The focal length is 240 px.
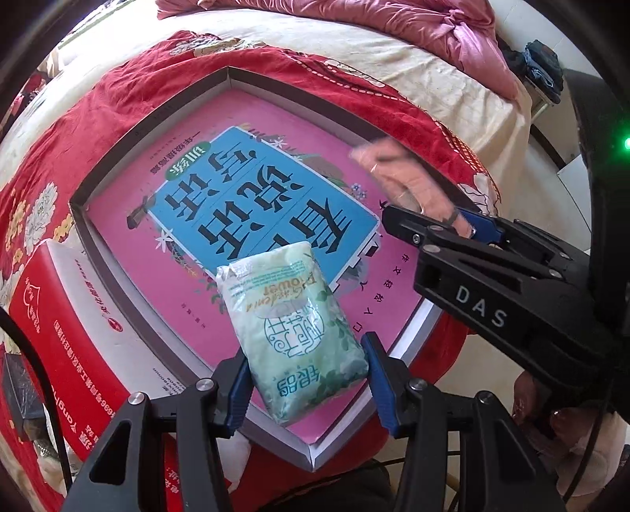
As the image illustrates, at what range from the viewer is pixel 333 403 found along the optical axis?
5.64 inches

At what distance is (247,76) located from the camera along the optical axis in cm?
18.8

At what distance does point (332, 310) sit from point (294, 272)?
0.024m

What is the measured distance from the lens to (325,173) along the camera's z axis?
0.615ft

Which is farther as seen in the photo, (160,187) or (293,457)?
(160,187)

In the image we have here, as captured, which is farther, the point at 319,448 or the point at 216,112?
the point at 216,112

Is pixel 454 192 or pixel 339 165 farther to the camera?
pixel 339 165

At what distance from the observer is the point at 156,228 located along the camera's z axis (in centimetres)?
16.5

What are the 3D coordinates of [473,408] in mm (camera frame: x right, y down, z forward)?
(55, 46, 60)

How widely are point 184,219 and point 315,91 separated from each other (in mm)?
201

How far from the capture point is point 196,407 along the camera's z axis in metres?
0.061

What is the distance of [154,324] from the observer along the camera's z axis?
14.0 centimetres

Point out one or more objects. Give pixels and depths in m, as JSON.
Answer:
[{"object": "pale green tissue pack", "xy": [293, 331], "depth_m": 0.095}, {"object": "shallow grey-rimmed box", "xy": [146, 126], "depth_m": 0.167}]

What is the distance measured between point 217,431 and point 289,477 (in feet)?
0.426

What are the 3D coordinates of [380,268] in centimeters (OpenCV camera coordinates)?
(4.9, -0.5, 17.2)

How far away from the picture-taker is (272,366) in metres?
0.087

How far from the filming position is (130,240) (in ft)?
0.524

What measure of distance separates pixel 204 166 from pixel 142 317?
13.4 centimetres
